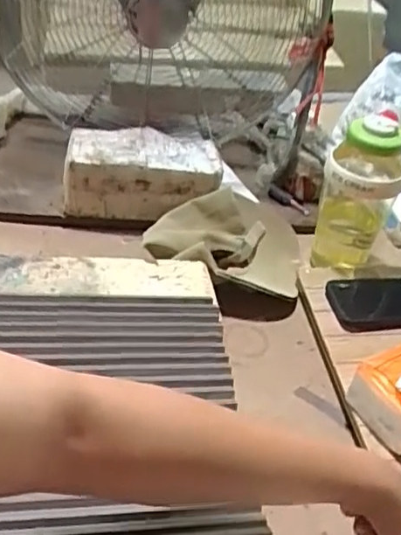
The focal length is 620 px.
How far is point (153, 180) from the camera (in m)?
0.845
